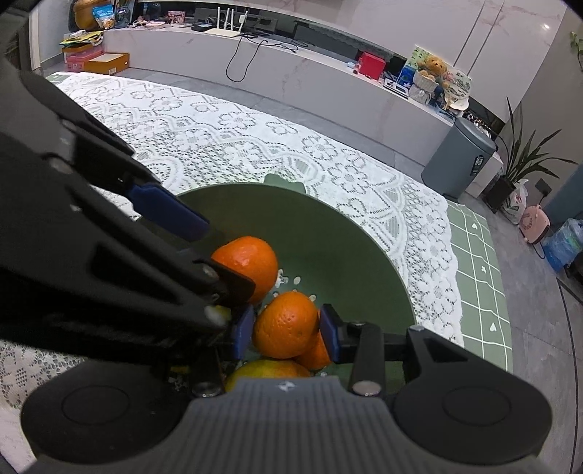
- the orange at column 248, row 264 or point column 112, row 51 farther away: Point column 112, row 51.
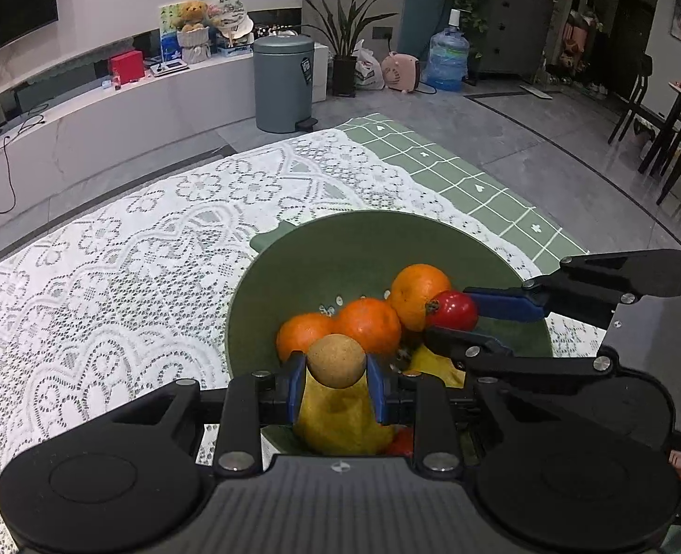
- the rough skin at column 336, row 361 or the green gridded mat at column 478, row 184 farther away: The green gridded mat.
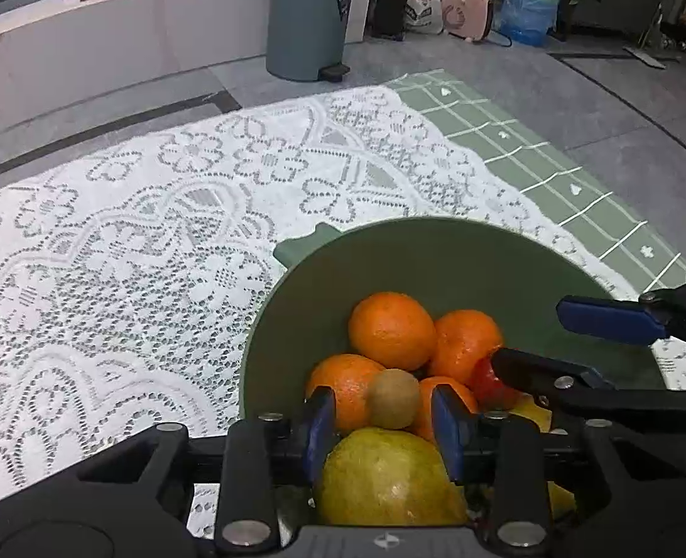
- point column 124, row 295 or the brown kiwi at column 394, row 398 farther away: Point column 124, row 295.
